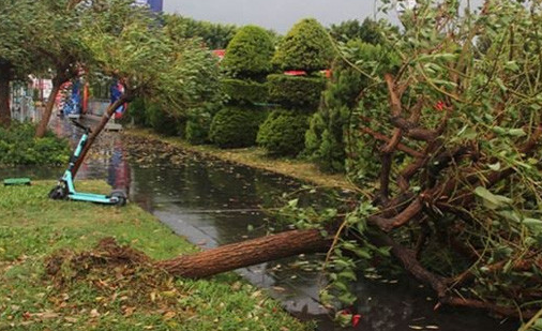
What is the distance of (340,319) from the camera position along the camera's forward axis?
439 centimetres

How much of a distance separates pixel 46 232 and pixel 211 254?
2577 millimetres

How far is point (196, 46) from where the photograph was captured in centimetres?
1122

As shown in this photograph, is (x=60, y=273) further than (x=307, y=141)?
No

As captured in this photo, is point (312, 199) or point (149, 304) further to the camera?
point (312, 199)

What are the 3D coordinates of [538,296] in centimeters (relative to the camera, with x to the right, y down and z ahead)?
(171, 84, 403)

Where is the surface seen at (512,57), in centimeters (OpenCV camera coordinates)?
(167, -75, 440)

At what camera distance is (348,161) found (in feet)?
20.4

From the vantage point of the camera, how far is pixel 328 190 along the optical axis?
5.95 m

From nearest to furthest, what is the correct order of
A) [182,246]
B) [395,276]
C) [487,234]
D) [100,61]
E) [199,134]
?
1. [487,234]
2. [395,276]
3. [182,246]
4. [100,61]
5. [199,134]

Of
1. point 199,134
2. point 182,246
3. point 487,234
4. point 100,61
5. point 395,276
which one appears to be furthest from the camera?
point 199,134

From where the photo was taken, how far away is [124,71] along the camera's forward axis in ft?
29.1

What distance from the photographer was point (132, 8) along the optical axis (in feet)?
43.4

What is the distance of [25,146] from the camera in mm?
13146

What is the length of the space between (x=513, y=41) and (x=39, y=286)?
388 centimetres

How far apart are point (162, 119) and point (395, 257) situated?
1816 cm

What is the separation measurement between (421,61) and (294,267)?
2.66 metres

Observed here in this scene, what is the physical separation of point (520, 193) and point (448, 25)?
1.81m

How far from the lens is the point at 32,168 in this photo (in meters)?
12.5

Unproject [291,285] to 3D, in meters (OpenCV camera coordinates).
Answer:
(0.18, 1.01, 5.41)

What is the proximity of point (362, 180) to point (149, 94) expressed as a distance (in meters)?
4.37

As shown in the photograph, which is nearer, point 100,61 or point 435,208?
point 435,208

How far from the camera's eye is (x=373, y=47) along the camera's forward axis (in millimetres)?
11249
